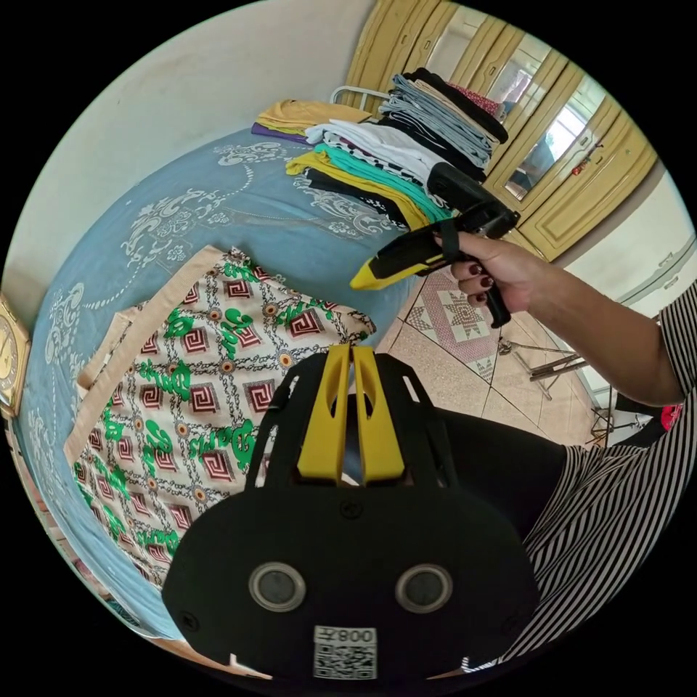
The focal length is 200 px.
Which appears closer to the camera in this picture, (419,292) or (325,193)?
(325,193)

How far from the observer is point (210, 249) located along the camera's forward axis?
0.338 metres

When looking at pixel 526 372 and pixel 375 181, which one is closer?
pixel 375 181

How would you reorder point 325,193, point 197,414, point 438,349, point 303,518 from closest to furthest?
point 303,518 < point 197,414 < point 325,193 < point 438,349

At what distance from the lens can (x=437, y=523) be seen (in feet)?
0.137

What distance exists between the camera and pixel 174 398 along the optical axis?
24.6cm

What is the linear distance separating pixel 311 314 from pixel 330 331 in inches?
1.76

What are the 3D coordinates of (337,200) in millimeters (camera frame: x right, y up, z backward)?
(-36, 434, -471)

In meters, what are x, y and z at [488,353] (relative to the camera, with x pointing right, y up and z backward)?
(0.975, 0.017, -1.245)

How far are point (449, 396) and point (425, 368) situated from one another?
22.6cm

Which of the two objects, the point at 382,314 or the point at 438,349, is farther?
the point at 438,349

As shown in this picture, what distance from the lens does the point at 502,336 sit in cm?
132.4

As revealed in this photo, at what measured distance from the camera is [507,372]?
1.249m

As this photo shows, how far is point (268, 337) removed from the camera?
0.309 m

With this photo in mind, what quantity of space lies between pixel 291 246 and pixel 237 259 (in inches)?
4.74

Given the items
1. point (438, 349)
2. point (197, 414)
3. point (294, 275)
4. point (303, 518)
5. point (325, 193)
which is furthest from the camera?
point (438, 349)

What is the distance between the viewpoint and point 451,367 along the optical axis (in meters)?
1.142

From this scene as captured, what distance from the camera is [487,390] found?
1166 mm

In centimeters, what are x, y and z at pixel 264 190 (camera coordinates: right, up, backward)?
(-25.1, 47.8, -44.2)

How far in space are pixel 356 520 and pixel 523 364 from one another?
190.1cm

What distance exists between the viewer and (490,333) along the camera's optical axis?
1.294m

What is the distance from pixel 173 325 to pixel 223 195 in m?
0.438

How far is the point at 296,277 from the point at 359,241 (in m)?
0.176
